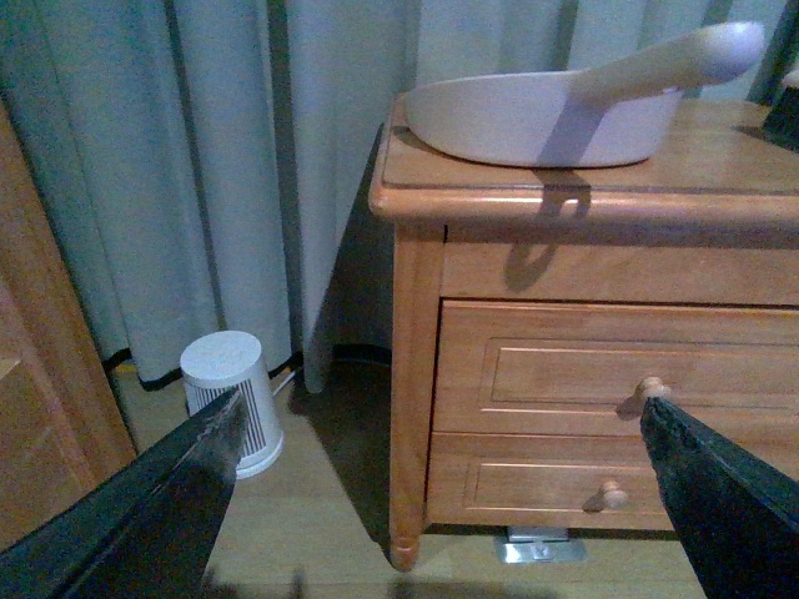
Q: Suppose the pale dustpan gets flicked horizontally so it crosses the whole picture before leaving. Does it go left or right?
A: left
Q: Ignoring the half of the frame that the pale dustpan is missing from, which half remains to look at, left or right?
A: right
